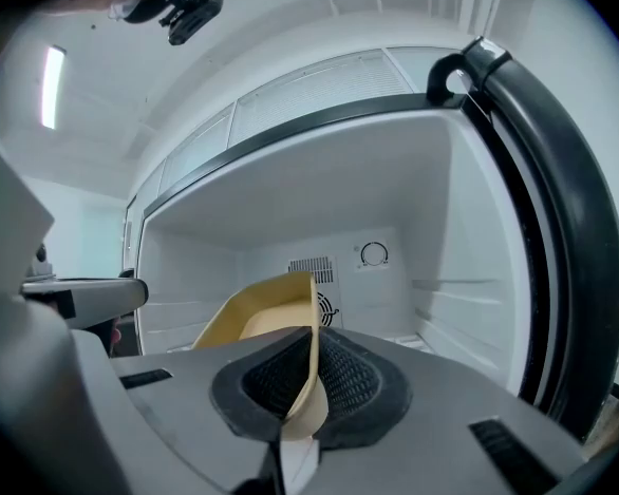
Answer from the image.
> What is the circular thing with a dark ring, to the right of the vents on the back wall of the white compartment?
A round dial
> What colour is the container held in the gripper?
The container is tan.
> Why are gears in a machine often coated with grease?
Grease reduces friction and wear between the gear teeth.
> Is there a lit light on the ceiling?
Yes, there is.
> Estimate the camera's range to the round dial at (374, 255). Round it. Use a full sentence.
The photo places the round dial at (374, 255) at a depth of 0.26 m.
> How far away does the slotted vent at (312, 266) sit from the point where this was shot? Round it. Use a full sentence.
The depth at the slotted vent at (312, 266) is 0.30 m.
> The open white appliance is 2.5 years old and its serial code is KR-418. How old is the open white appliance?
2.5 years old
